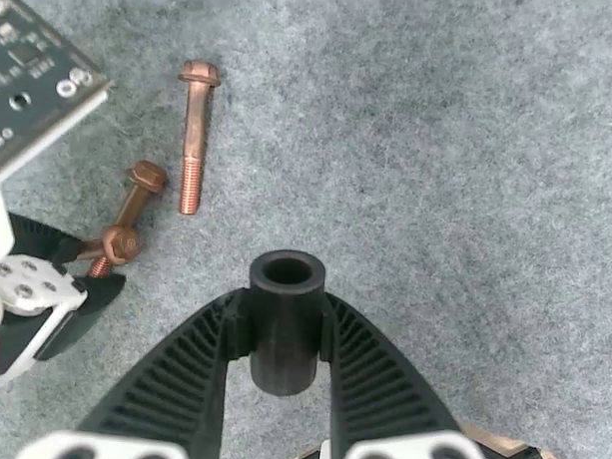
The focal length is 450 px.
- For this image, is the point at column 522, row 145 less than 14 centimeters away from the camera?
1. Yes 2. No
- 2
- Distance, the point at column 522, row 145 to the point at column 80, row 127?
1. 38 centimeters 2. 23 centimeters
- 2
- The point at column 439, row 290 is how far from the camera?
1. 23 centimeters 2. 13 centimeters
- 1
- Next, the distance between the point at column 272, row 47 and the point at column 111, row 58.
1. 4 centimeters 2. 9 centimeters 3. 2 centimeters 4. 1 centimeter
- 2
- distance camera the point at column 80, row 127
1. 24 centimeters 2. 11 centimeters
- 1
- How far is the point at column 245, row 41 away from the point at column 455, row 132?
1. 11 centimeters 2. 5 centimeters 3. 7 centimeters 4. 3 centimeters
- 1
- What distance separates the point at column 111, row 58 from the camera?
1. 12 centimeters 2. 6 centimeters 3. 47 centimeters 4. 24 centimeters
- 4
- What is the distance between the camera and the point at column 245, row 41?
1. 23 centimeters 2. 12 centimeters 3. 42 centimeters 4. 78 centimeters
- 1
